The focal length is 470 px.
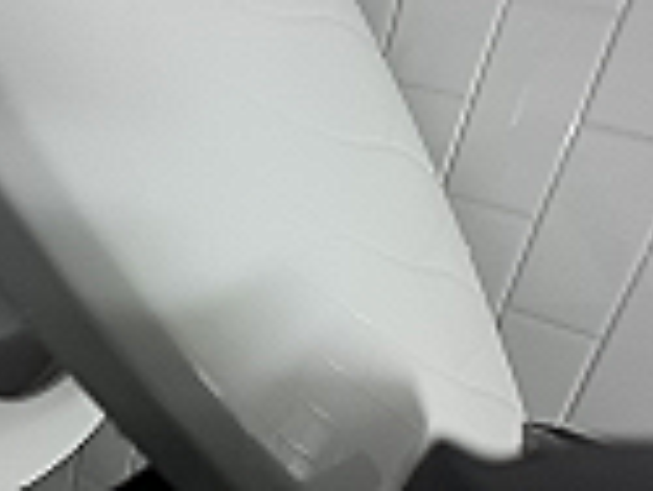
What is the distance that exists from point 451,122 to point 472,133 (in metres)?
0.019

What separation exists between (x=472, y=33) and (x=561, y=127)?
0.322ft

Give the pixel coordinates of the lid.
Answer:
(242,221)

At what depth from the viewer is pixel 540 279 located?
0.398m

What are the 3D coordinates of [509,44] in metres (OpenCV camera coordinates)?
(0.137, -0.152, 0.372)

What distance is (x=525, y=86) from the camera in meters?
0.377

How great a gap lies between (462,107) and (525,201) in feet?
0.295

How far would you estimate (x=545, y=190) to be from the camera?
0.384 meters

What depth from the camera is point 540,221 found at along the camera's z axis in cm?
38.8

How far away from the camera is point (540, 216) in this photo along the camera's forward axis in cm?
38.7

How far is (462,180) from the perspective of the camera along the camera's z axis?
0.402 m

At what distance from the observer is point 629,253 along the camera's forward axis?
0.378m

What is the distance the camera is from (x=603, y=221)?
1.249ft

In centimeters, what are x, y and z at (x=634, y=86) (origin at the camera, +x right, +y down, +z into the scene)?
(21.4, -11.1, 35.2)

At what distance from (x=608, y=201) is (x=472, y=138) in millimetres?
110
